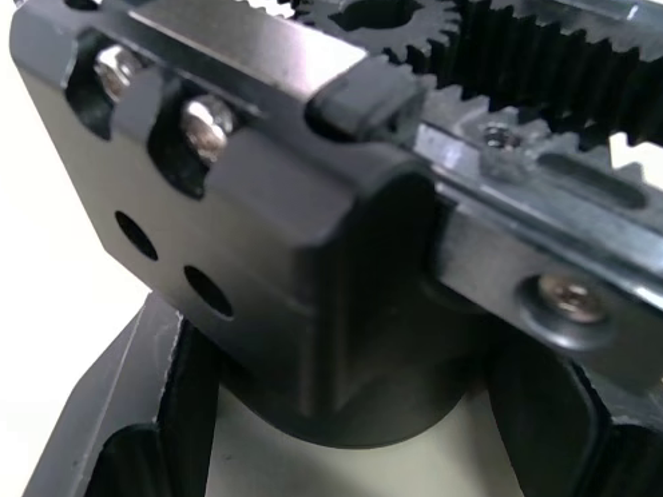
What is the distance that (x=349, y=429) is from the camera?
0.081m

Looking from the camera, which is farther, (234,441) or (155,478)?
(234,441)

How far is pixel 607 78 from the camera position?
0.174 ft

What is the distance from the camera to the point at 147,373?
61 mm

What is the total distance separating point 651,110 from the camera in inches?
2.13

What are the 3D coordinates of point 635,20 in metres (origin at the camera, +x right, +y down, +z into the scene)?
(0.030, -0.023, 0.053)

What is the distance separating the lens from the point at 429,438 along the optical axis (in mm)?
87

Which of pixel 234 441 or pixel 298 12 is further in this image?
pixel 234 441

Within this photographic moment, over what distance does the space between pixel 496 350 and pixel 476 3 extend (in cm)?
4.7

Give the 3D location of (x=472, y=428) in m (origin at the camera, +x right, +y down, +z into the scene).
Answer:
(0.023, 0.029, 0.088)

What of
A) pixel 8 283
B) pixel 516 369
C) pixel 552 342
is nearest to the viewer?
pixel 552 342

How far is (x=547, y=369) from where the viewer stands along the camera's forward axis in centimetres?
6.8

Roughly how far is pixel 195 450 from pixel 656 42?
0.068 meters

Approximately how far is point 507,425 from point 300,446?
1.27 inches

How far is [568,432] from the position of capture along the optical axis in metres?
0.064

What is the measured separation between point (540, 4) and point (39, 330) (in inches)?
3.76

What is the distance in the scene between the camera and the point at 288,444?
0.282ft

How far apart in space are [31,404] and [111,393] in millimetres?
39

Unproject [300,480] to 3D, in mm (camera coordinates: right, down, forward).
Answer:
(-5, 36, 83)

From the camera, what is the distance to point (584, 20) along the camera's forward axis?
0.176 feet

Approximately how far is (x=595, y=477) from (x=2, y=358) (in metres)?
0.094

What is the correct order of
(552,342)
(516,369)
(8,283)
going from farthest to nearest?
(8,283)
(516,369)
(552,342)

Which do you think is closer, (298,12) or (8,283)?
(298,12)
